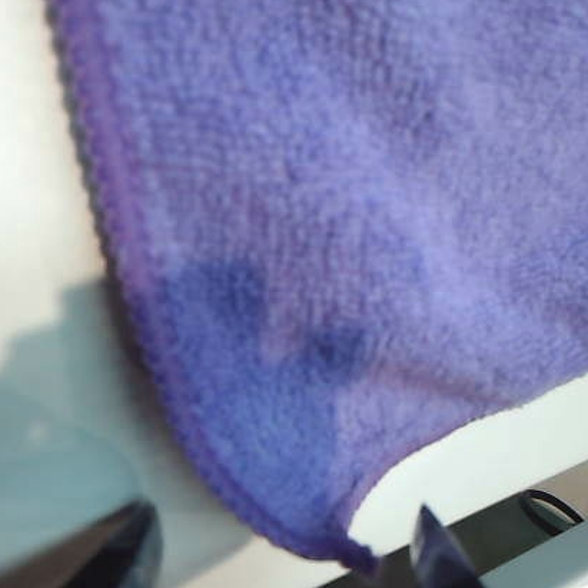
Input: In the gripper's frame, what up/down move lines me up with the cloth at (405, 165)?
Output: up: 1.6 inches
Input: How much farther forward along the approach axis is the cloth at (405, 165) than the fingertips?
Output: approx. 1.6 inches
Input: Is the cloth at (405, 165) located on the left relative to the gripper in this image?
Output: no
